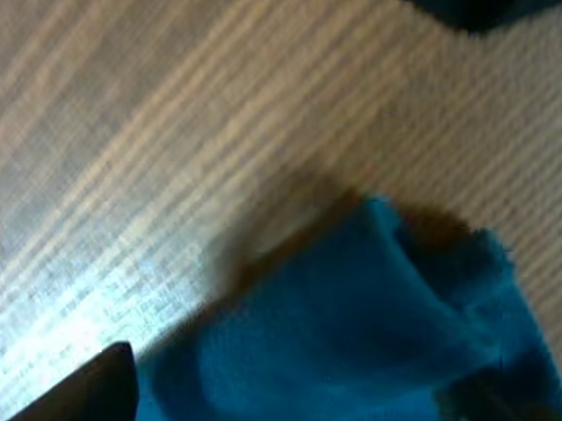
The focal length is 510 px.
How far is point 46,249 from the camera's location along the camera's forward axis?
122mm

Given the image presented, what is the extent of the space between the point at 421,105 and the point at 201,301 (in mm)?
63

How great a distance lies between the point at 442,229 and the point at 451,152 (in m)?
0.015

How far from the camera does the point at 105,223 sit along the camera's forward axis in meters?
0.116

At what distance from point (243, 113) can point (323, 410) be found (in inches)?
2.54

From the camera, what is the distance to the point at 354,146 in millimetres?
100

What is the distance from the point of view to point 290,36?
3.83 inches

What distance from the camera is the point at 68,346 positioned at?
12.7cm

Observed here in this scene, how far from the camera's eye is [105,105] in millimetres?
109

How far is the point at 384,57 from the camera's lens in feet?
0.309

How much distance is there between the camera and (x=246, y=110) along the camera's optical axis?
103mm

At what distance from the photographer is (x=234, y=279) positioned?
0.112m

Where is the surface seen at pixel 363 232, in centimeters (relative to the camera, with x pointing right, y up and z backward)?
(1.6, -0.4, -9.9)

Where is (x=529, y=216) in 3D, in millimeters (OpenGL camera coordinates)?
(47, -1, -95)

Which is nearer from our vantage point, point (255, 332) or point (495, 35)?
point (495, 35)

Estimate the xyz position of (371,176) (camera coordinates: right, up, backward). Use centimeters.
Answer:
(1.8, 0.7, -10.0)

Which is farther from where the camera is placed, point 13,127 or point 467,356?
point 13,127

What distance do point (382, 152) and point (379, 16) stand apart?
26 millimetres

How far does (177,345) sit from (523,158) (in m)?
0.084
